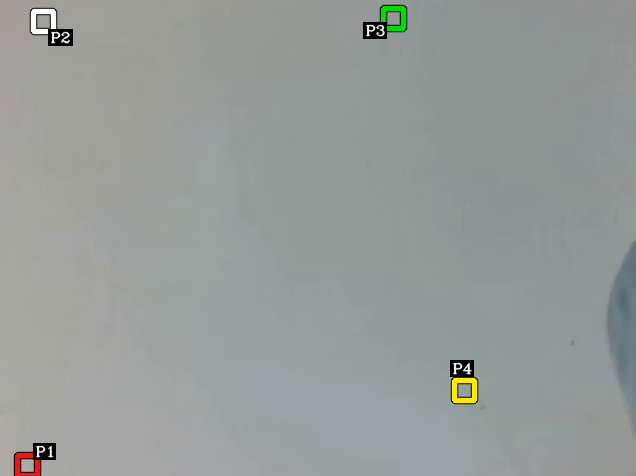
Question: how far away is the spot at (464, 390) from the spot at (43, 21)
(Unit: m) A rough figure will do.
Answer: Roughly 0.15 m.

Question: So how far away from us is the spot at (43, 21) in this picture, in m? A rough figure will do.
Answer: Roughly 0.25 m.

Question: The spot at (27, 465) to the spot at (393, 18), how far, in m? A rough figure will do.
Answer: Roughly 0.15 m.

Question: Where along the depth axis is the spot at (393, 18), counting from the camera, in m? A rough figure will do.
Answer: Roughly 0.25 m.

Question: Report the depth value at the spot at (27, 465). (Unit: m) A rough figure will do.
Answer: Roughly 0.25 m.

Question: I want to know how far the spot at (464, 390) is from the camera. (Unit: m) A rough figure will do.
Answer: Roughly 0.25 m.

